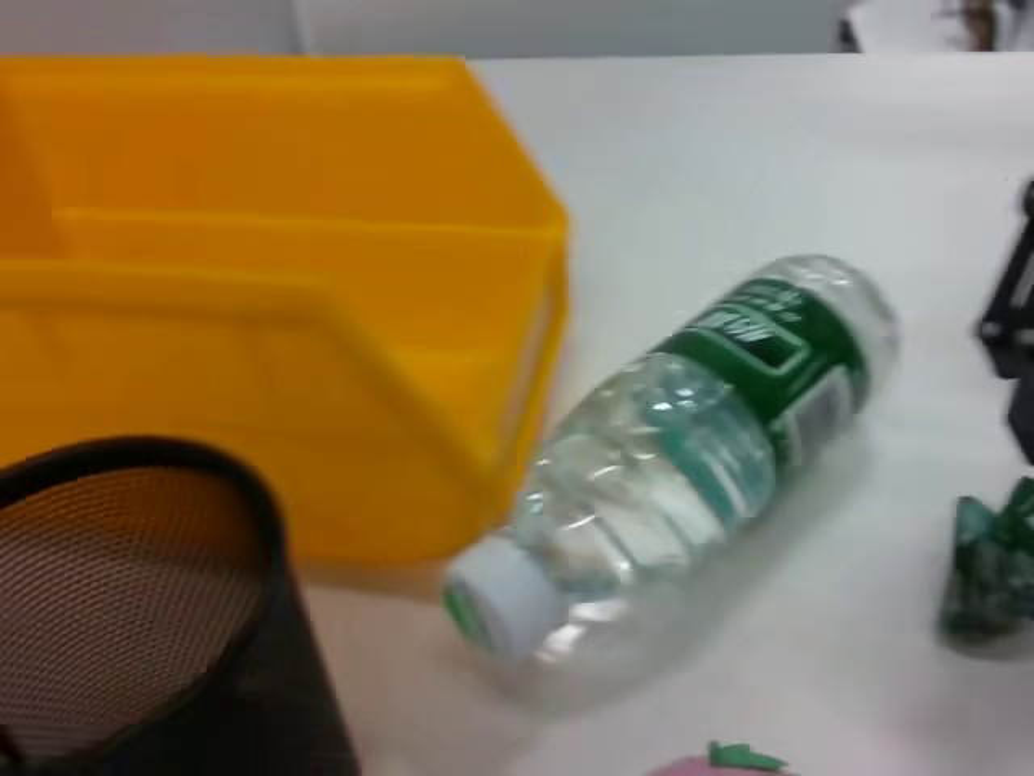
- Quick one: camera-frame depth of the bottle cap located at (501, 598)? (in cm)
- 25.4 cm
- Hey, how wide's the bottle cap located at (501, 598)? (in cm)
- 2.8 cm
